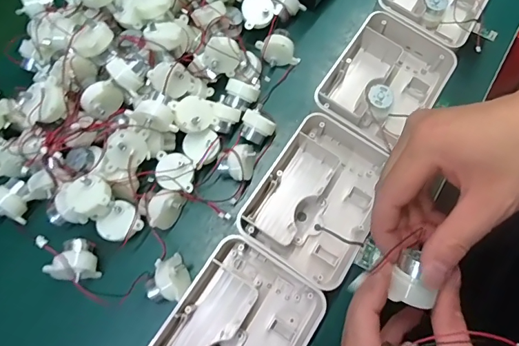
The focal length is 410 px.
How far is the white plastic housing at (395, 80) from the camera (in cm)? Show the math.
Edge pixels: (420, 30), (353, 128)
Physical size ≈ 11.6 cm
Apparent size = √((420 - 353)² + (128 - 30)²) = 119 px
Distance from the camera = focal length × physical size / apparent size = 410 × 11.6 / 119 = 40.0 cm
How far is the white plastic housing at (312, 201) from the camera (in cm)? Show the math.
Edge pixels: (366, 138), (281, 258)
Physical size ≈ 13.0 cm
Apparent size = √((366 - 281)² + (258 - 138)²) = 147 px
Distance from the camera = focal length × physical size / apparent size = 410 × 13.0 / 147 = 36.3 cm
